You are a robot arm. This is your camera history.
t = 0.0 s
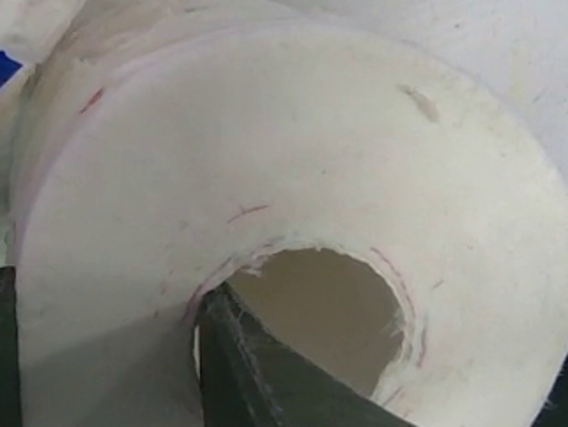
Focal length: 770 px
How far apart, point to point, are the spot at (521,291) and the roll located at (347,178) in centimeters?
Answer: About 4.2 cm, straight-line.
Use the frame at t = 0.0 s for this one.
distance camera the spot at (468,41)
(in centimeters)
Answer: Depth: 26.3 cm.
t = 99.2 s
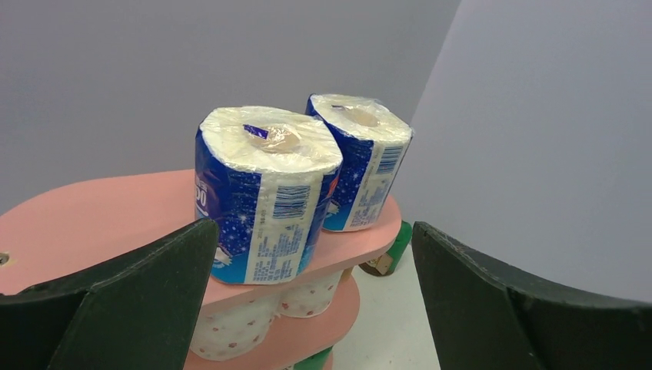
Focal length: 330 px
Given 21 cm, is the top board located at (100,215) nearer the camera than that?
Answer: No.
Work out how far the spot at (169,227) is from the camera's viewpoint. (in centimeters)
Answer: The camera is 29.8 cm from the spot at (169,227).
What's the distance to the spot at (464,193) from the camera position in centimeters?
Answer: About 82.1 cm.
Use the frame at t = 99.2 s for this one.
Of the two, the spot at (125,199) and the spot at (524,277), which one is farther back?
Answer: The spot at (125,199), by depth.
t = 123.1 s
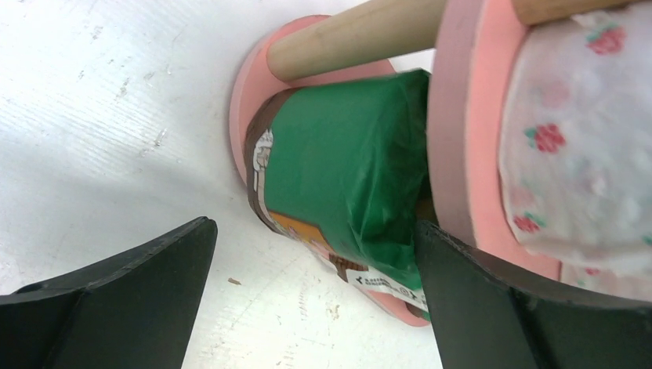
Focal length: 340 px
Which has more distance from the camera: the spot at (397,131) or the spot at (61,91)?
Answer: That would be the spot at (61,91).
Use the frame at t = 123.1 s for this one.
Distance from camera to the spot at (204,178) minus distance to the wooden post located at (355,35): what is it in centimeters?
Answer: The spot at (204,178) is 7.8 cm farther back.
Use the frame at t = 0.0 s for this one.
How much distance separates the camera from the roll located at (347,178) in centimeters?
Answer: About 13.4 cm from the camera.
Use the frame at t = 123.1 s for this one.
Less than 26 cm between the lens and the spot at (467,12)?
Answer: Yes.
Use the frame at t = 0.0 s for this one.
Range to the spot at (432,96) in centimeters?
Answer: Approximately 13.4 cm.
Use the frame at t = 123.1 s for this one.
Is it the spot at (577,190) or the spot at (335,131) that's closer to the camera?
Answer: The spot at (577,190), I think.
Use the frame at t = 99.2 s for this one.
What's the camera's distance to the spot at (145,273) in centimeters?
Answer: Maybe 9.3 cm.
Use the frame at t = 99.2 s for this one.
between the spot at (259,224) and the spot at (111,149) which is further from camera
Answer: The spot at (111,149) is further away.
